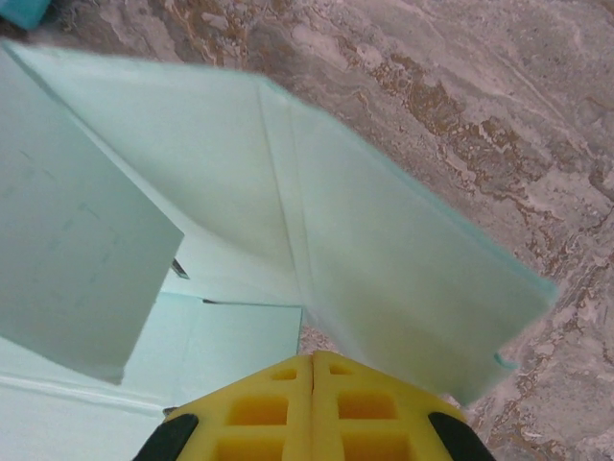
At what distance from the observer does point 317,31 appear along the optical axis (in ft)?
0.735

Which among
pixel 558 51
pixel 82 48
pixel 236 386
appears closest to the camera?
pixel 236 386

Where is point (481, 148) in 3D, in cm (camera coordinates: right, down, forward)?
(10.5, -5.0, 22.6)

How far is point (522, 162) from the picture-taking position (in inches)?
8.96

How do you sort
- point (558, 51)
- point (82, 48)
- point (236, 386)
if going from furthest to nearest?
point (558, 51) → point (82, 48) → point (236, 386)

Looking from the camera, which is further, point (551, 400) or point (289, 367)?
point (551, 400)

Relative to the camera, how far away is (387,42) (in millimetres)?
227

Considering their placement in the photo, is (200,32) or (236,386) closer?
(236,386)

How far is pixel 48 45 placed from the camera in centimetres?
21.2

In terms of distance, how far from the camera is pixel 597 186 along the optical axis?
0.230 metres

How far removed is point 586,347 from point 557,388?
0.031 metres

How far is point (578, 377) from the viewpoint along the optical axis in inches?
8.69

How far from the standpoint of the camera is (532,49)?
0.233 meters

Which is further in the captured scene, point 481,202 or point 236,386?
point 481,202

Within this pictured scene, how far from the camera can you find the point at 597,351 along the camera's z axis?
0.223m

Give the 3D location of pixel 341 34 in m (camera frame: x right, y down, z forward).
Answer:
(0.020, -0.119, 0.225)

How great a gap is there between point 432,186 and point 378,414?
173mm

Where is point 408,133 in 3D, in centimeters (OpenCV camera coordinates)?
(6.0, -5.8, 22.4)

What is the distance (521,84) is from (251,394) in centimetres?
24.7

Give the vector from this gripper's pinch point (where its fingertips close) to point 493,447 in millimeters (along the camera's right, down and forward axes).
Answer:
(106, 89, 121)

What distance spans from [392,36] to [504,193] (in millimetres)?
117

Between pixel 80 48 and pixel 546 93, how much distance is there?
281 mm

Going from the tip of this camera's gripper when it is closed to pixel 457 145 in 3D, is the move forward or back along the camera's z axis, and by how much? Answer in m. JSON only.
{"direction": "forward", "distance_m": 0.132}

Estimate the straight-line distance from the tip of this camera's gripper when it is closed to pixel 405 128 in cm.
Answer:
17.2

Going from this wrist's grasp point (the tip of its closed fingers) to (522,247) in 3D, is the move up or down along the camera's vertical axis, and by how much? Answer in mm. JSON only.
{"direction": "up", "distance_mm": 26}

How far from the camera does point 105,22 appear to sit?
0.707ft

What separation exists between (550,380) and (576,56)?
0.661 feet
